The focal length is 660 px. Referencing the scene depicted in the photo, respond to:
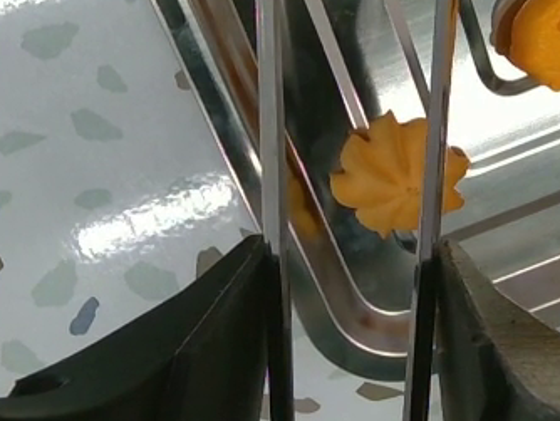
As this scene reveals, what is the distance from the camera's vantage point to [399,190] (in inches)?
8.08

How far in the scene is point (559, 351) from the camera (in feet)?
0.27

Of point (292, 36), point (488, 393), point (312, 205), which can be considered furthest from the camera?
point (312, 205)

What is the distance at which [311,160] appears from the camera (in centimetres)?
21.6

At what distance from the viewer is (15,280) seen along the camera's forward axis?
0.779 ft

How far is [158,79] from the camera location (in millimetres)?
208

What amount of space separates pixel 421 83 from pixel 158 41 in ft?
0.27

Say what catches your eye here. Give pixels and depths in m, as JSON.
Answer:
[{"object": "lone flower cookie", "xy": [394, 173], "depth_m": 0.204}]

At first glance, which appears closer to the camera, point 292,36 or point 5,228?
point 292,36

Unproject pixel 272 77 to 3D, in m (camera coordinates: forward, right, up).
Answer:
(0.199, -0.002, 0.040)

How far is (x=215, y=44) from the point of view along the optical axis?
0.638ft

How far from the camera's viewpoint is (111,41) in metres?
0.20

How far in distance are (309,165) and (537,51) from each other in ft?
0.27

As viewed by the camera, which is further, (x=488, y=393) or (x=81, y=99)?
(x=81, y=99)

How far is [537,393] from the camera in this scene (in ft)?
0.21

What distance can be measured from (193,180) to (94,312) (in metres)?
0.06

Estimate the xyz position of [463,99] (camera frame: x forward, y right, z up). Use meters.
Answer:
(0.207, 0.060, 0.036)

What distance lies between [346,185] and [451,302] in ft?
0.36
